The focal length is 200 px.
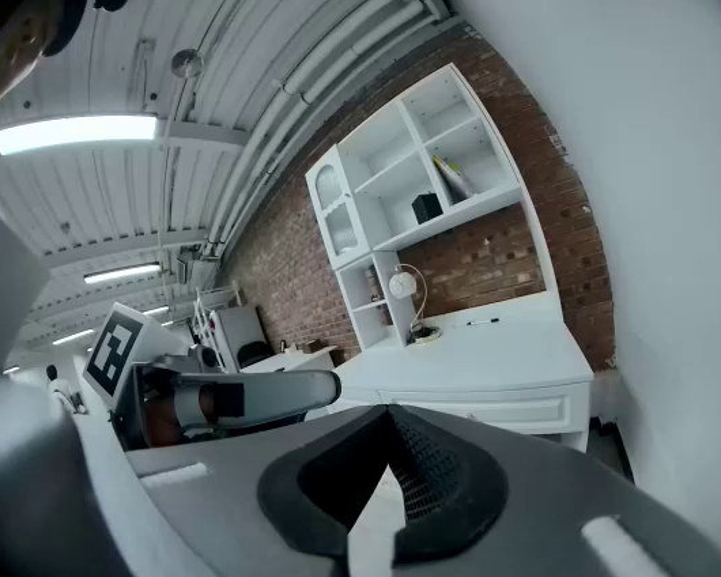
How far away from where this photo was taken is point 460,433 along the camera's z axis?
0.06 metres

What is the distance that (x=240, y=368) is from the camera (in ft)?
7.99

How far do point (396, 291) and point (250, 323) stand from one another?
252.8 cm

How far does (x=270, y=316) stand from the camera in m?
2.67

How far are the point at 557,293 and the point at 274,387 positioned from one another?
842mm

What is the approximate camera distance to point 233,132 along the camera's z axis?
1.55 metres

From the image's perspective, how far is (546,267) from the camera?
606 mm

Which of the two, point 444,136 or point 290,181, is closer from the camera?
point 444,136

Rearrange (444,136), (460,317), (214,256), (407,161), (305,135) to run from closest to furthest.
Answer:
(444,136), (407,161), (460,317), (305,135), (214,256)

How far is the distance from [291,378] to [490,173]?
1.11 meters

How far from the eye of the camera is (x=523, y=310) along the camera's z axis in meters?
0.77

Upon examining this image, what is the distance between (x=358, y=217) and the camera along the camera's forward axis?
101.5 centimetres

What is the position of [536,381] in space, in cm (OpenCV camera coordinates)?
(39.3, 21.0, 33.7)

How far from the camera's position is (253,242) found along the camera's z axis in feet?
8.79

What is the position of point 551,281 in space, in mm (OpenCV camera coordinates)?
(686, -38, 560)

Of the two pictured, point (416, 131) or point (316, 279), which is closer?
point (416, 131)

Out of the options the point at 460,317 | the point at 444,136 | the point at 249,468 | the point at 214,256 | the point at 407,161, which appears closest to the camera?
the point at 249,468

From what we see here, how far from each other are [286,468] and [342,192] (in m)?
1.18

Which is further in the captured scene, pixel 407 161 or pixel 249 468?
pixel 407 161

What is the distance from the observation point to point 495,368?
0.48 m

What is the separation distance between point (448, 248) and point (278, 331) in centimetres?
231.2

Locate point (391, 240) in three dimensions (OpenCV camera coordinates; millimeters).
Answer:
(139, -226, 939)

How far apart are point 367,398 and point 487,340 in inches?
19.85
